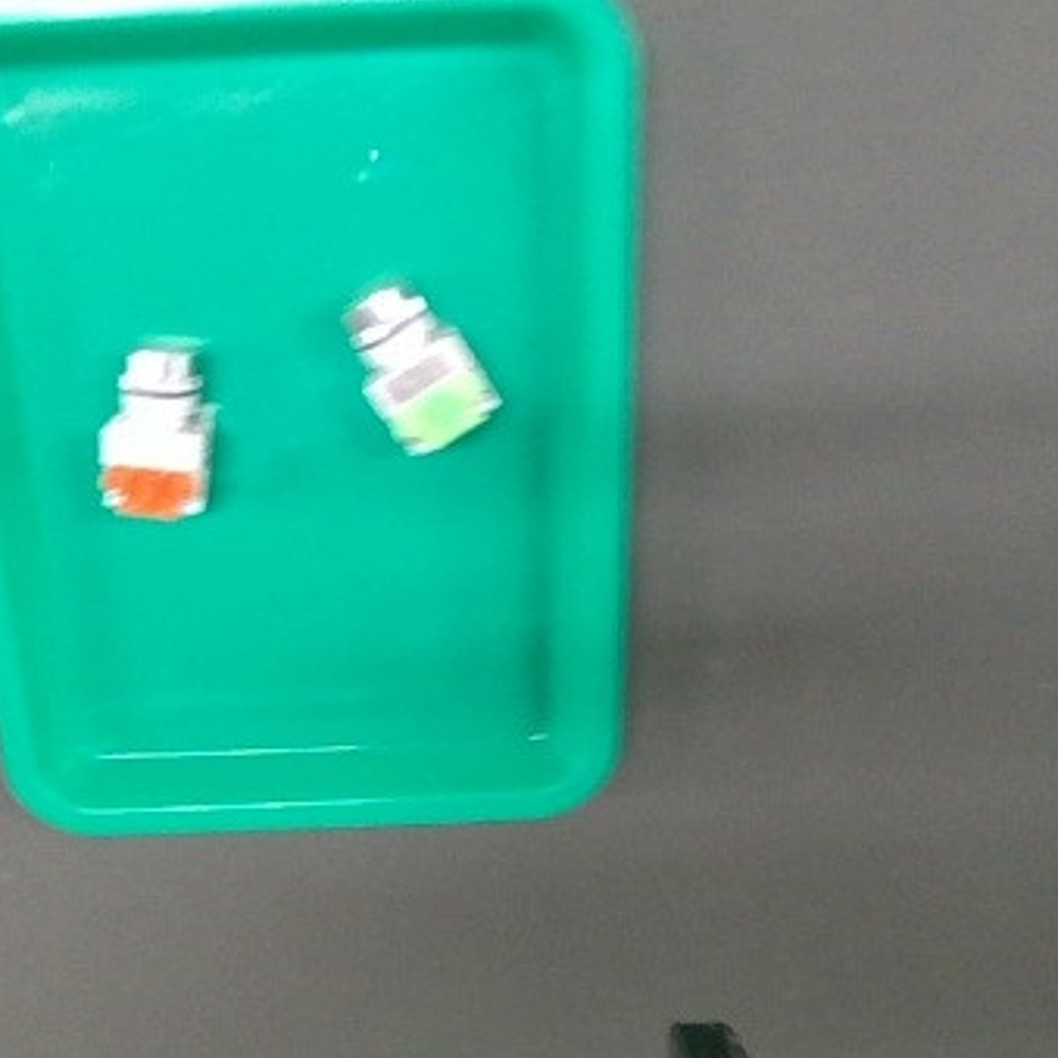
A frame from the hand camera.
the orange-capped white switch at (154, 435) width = 41 mm
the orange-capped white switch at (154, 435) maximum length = 67 mm
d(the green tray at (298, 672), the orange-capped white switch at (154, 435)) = 125 mm
